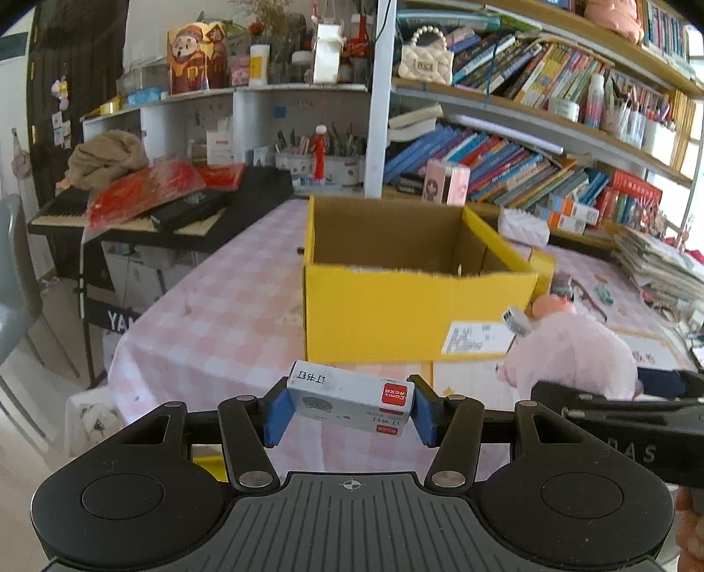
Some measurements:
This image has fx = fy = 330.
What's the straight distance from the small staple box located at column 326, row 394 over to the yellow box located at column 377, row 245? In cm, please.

39.8 cm.

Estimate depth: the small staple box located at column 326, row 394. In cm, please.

12.1 cm.

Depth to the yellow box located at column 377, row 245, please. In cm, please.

49.7 cm.

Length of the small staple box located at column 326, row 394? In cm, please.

4.8 cm.

